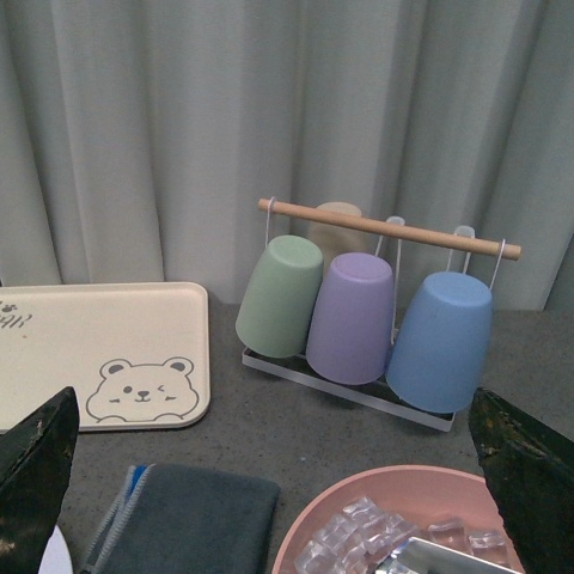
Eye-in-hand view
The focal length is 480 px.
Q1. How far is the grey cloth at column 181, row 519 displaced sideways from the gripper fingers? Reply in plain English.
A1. The left-right offset of the grey cloth with respect to the end effector is 0.042 metres to the left.

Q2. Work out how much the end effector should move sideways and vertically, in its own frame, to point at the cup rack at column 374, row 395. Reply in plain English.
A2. To line the gripper up with the cup rack at column 374, row 395 in its own frame, it should move 0.145 metres to the right and 0.267 metres down.

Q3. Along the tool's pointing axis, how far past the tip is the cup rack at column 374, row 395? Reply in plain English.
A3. The approach depth from the fingertips to the cup rack at column 374, row 395 is about 0.296 metres.

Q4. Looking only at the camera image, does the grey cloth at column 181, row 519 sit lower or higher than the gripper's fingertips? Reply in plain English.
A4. In the camera image, the grey cloth at column 181, row 519 appears lower than the gripper's fingertips.

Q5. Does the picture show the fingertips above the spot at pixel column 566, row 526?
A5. Yes.

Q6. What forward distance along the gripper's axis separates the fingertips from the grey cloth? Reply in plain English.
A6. The approach depth from the fingertips to the grey cloth is about 0.152 metres.

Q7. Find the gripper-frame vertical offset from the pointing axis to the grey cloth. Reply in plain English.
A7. The up/down offset of the grey cloth from the tool axis, in the gripper frame, is 0.264 metres down.

